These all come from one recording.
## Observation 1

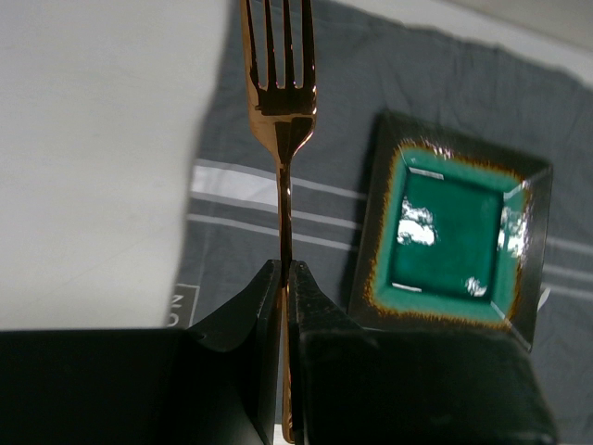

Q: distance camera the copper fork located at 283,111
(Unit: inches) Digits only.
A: 5.1
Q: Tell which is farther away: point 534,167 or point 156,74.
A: point 534,167
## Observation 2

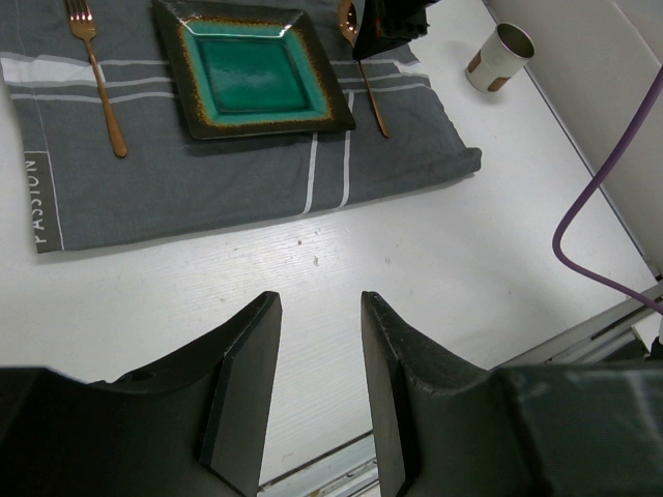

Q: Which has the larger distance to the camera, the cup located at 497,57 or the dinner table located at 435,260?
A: cup
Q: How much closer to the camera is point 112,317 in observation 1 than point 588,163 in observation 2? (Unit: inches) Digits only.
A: 16.9
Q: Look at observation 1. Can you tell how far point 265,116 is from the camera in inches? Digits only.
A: 5.1
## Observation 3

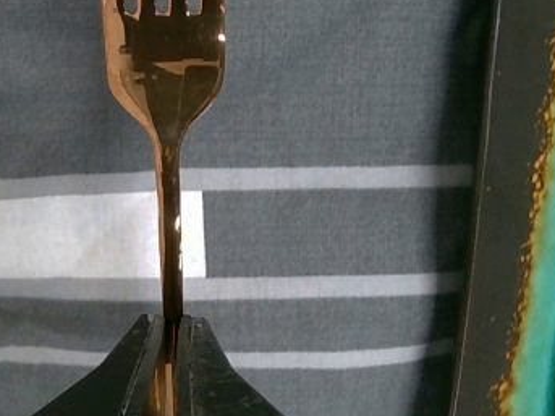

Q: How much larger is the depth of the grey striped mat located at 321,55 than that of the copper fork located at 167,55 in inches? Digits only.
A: 1.7
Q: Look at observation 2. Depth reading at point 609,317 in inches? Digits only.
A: 23.1
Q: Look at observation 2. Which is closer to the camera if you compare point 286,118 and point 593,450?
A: point 593,450
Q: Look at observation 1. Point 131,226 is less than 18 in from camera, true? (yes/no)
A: Yes
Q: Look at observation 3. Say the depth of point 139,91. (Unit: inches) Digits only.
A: 5.1
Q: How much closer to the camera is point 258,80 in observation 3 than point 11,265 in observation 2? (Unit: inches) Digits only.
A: 6.7
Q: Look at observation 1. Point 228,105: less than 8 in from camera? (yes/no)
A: No
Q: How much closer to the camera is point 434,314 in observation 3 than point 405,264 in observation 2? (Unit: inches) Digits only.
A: 11.8
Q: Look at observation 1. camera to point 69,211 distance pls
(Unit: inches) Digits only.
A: 11.7
